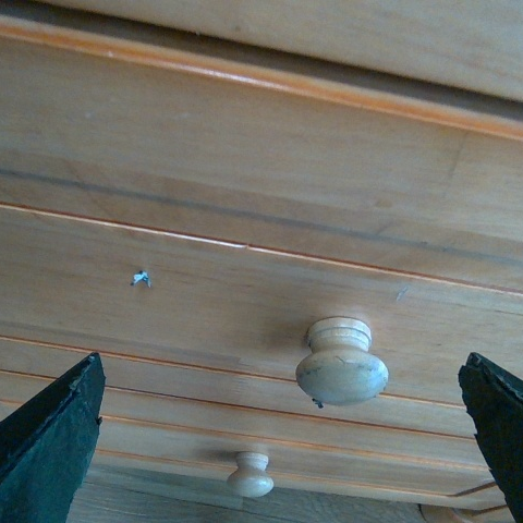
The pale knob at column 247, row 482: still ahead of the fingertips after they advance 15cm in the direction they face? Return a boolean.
False
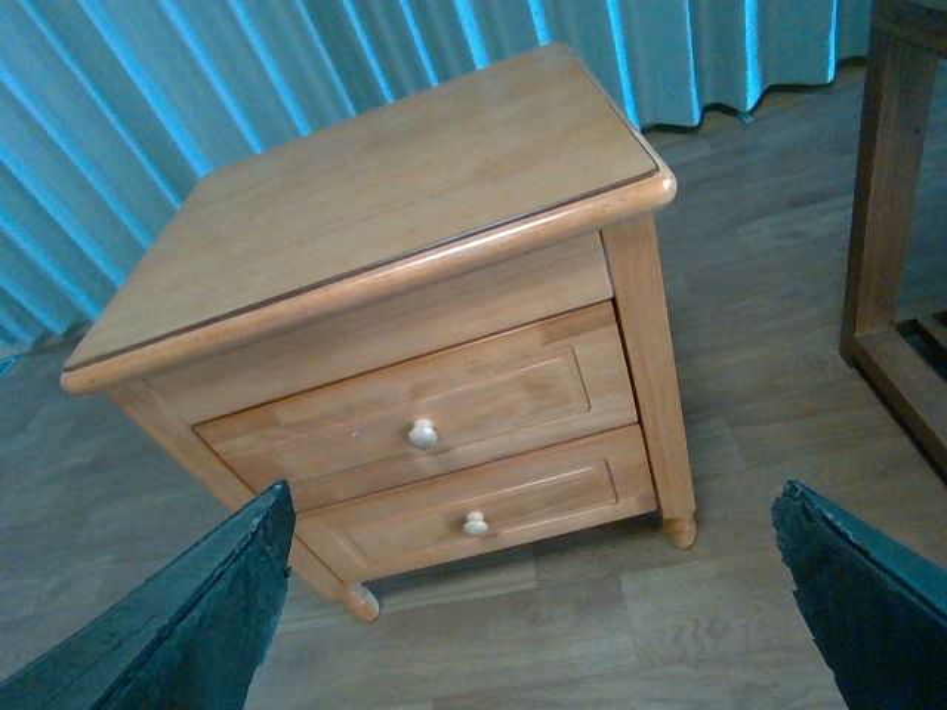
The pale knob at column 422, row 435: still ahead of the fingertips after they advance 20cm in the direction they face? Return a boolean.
True
